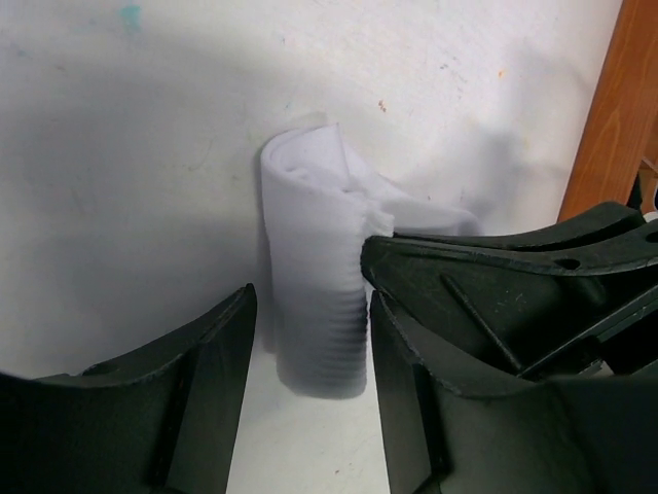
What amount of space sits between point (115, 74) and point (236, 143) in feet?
0.13

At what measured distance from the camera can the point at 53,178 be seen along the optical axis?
0.10 meters

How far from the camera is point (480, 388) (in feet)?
0.20

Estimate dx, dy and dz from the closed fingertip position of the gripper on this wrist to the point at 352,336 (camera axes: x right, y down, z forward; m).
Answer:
(0.015, 0.015, 0.003)

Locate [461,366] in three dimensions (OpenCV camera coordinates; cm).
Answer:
(2.7, 2.3, 8.0)

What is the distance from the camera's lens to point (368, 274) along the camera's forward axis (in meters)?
0.15

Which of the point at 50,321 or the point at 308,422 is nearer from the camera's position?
the point at 50,321

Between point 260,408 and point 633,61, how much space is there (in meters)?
0.41

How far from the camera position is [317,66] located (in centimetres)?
14.6

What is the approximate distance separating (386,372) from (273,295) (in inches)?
2.37

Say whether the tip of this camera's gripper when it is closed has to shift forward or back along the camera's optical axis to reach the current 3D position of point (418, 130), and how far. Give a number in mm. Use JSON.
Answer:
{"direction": "forward", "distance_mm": 48}

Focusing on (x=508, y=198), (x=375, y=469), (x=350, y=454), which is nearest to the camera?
(x=350, y=454)

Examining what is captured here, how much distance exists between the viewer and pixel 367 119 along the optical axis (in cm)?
17.1

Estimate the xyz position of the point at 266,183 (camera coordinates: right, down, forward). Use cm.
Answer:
(-2.1, -2.2, 13.7)

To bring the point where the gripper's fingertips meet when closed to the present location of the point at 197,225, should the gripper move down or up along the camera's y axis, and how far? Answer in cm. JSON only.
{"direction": "up", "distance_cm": 2.5}

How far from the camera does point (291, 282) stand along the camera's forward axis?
0.481 ft

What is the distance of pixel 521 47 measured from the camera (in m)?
0.24

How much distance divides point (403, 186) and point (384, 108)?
0.04 metres

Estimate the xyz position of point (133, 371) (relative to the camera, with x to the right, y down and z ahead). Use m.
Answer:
(-0.035, 0.022, 0.073)

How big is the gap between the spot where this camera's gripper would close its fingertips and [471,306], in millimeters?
61

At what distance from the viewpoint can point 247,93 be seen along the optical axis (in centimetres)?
13.0

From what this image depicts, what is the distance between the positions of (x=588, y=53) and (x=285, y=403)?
35.5cm

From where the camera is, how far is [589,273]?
5.60 inches

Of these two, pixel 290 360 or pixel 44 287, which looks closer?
pixel 44 287

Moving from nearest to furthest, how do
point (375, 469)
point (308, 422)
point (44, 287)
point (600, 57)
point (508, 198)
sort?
point (44, 287) → point (308, 422) → point (375, 469) → point (508, 198) → point (600, 57)

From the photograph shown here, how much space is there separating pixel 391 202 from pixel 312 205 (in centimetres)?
5.9

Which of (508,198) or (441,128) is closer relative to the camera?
(441,128)
